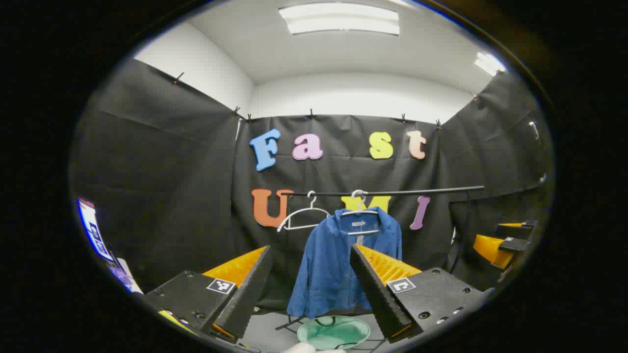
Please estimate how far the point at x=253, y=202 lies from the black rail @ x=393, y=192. ~0.9 m
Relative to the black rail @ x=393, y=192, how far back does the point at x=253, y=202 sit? ~0.6 m
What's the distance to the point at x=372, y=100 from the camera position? ~1.4 m
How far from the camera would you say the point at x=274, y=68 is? ~1.6 m
